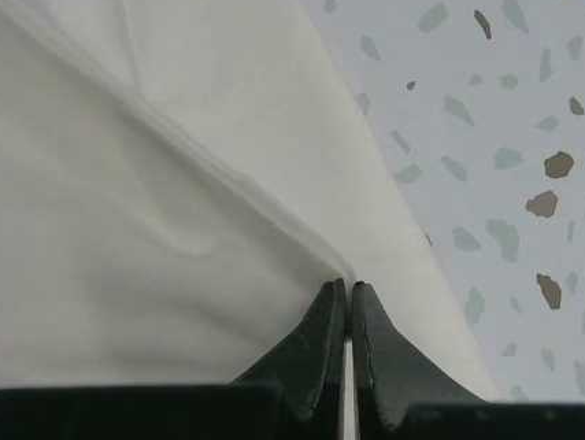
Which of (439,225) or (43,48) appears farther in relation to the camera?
(439,225)

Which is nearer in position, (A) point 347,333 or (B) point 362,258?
(A) point 347,333

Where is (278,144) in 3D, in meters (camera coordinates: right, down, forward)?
(-0.004, -0.025, 0.179)

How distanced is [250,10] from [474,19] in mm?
112

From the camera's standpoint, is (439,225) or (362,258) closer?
(362,258)

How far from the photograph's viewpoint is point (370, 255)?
18.3cm

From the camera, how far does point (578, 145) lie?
252 millimetres

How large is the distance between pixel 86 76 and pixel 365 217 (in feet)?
0.310

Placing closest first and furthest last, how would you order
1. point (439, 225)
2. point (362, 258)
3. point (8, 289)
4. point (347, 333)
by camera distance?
point (347, 333), point (8, 289), point (362, 258), point (439, 225)

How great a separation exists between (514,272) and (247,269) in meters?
0.127

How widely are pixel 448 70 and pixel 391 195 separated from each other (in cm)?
7.6

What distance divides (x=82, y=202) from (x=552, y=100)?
21.2cm

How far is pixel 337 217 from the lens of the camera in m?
0.181

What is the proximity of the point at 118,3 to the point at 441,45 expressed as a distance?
13.1cm

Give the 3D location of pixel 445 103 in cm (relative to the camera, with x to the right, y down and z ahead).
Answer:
(6.6, -5.0, 22.6)

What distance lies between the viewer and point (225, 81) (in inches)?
6.98

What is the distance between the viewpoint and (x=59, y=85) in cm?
15.8

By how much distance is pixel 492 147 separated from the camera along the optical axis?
0.761 feet

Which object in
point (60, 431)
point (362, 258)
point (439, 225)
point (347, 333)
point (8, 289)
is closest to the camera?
point (60, 431)

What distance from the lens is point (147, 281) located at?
162 millimetres

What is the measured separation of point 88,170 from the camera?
0.521 feet

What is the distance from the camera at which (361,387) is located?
0.079m

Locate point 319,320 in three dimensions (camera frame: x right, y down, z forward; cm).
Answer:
(0.6, 2.1, 11.3)
